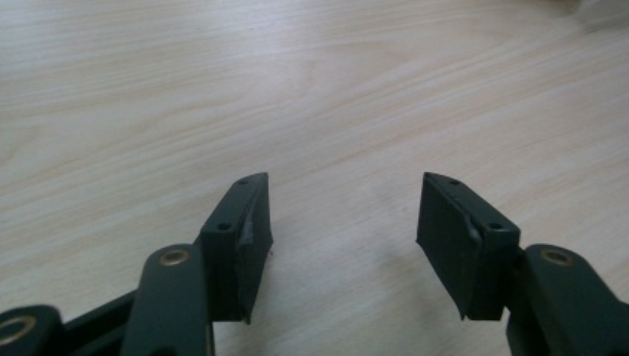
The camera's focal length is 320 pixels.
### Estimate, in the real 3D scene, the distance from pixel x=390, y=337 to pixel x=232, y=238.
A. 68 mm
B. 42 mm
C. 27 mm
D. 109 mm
A. 68 mm

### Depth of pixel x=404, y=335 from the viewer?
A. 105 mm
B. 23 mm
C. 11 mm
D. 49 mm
A. 105 mm

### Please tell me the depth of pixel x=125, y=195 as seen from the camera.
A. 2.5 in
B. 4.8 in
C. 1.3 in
B. 4.8 in

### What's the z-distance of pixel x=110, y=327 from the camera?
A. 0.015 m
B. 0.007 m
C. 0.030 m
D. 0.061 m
D. 0.061 m

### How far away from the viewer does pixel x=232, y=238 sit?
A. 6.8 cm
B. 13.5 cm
A. 6.8 cm

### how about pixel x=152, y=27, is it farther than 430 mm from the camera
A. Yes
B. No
B. No

